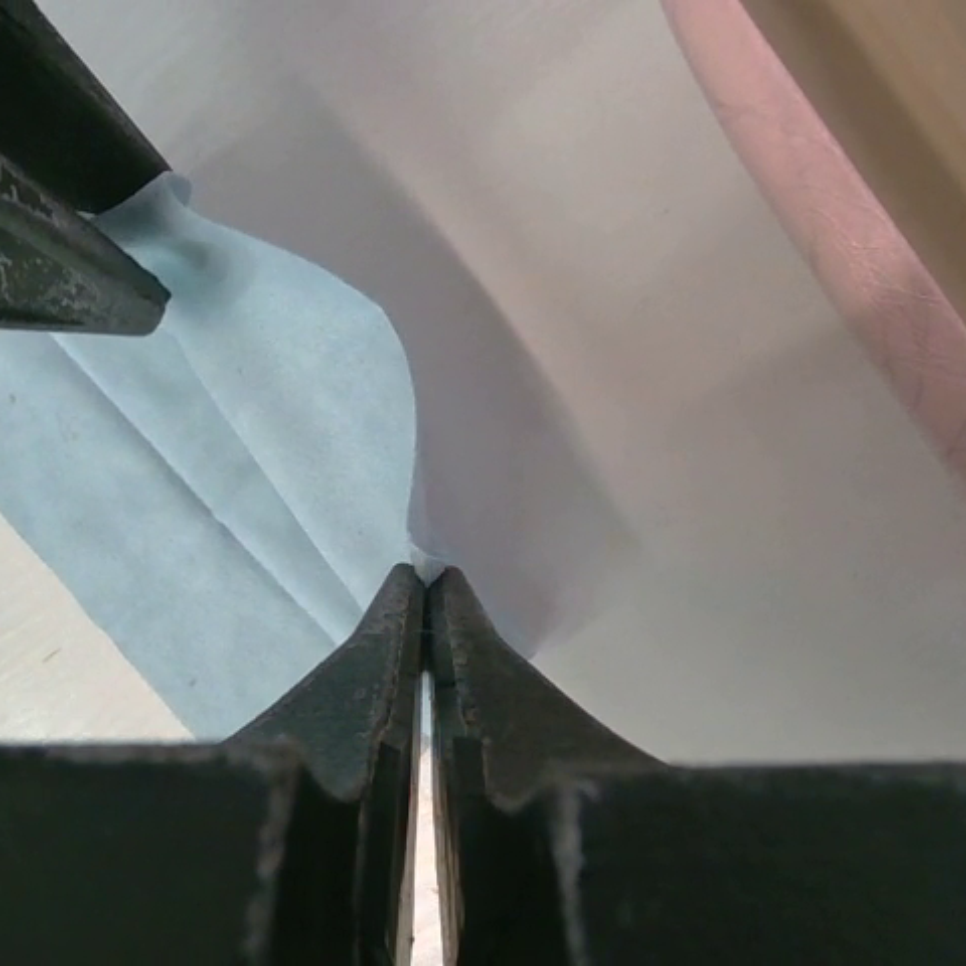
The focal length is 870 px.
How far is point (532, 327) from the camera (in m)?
0.17
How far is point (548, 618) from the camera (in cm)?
17.6
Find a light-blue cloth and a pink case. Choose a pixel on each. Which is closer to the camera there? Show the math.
Light-blue cloth: pixel (188, 453), depth ≈ 19.0 cm
Pink case: pixel (876, 280), depth ≈ 11.7 cm
Compare the depths: 11.7 < 19.0
Closer: pink case
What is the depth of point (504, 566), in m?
0.18
